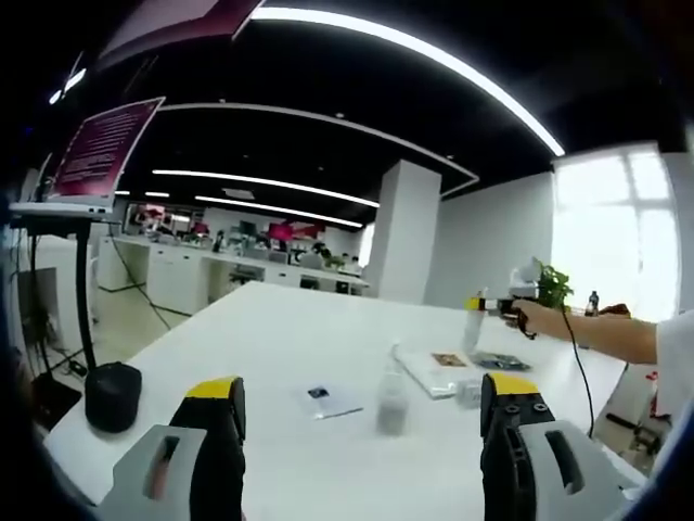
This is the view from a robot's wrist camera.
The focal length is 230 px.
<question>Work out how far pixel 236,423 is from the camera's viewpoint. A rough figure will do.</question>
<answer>about 7 cm</answer>
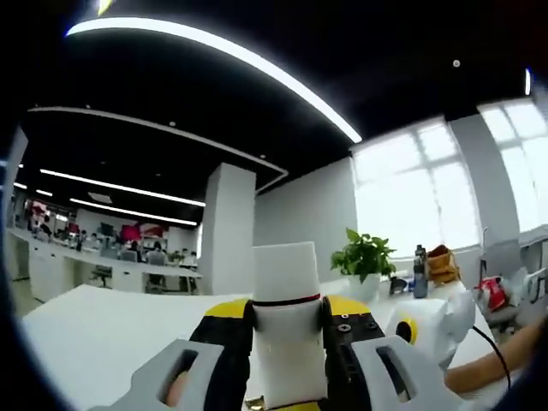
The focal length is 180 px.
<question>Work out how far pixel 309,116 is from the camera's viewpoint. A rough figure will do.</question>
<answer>about 220 cm</answer>
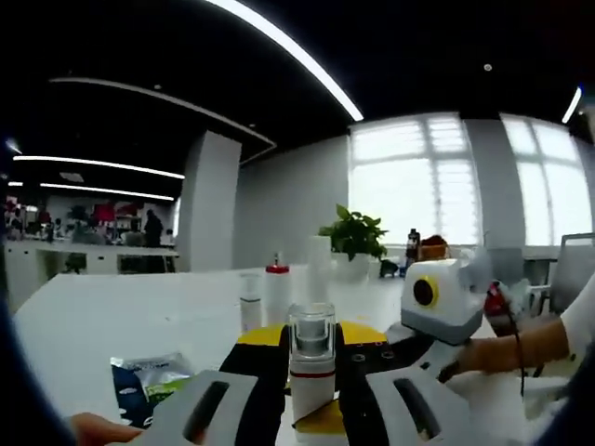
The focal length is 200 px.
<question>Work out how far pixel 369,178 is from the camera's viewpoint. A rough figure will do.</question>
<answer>about 250 cm</answer>
